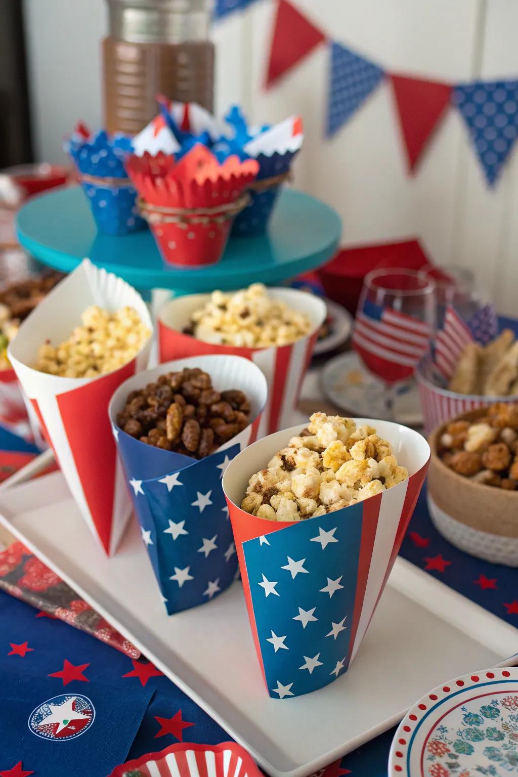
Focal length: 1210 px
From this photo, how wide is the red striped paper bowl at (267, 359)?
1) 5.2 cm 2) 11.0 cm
2
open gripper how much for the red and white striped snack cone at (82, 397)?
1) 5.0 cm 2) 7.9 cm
2
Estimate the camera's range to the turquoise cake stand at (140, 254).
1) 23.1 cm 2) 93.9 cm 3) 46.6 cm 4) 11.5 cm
2
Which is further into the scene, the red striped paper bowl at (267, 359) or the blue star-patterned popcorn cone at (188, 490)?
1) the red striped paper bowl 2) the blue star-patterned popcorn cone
1
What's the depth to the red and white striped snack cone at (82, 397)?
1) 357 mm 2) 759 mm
2
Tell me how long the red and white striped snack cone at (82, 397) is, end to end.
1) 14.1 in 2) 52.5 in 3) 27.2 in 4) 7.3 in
4
